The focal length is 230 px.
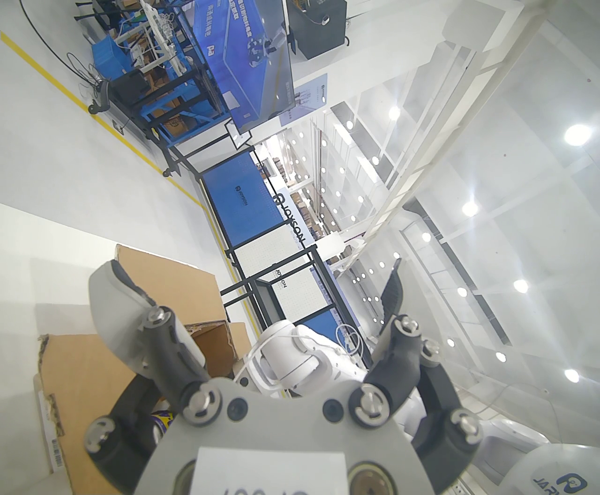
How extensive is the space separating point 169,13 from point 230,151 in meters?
1.79

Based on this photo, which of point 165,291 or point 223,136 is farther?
point 223,136

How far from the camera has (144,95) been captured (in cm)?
214.9

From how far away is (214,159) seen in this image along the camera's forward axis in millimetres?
3720

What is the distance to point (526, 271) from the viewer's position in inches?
156.08

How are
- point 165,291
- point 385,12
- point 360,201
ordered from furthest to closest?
point 360,201 → point 385,12 → point 165,291

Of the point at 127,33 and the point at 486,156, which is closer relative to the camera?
the point at 127,33

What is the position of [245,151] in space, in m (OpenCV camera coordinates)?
(-0.691, -1.690, 3.753)

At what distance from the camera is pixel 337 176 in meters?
5.62

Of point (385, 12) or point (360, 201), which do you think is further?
point (360, 201)

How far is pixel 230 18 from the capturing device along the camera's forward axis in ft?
5.61

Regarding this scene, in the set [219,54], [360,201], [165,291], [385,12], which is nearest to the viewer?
[165,291]

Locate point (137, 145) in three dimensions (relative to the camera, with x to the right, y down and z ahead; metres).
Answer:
(-1.566, -1.112, 2.280)

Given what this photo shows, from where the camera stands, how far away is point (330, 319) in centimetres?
304.9

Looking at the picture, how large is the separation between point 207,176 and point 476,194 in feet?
17.07

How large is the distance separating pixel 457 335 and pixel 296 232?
508.8cm

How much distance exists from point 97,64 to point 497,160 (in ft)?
20.50

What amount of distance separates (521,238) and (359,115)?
4008 mm

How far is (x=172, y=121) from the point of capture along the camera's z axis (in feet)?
9.38

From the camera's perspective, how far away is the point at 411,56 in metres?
3.47

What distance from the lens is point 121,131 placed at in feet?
6.79

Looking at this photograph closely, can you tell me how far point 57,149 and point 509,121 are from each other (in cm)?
626.0

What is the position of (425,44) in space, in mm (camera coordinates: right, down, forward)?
(2250, -3345, 3350)
